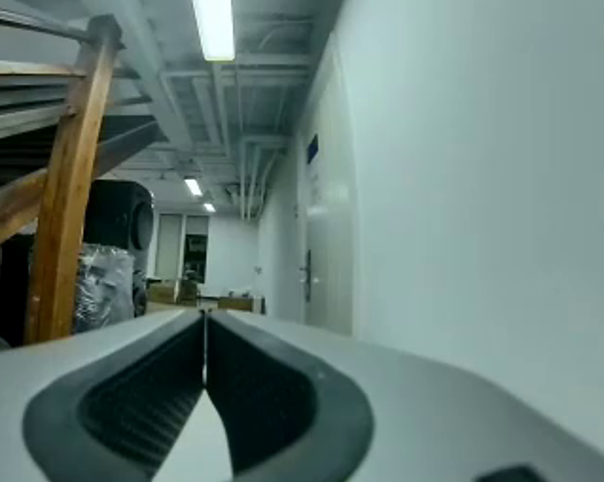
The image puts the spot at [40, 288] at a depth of 0.78 m.
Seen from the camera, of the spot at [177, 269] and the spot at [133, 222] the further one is the spot at [177, 269].
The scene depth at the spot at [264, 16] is 1.25 m.
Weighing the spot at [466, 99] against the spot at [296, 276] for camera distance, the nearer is the spot at [466, 99].
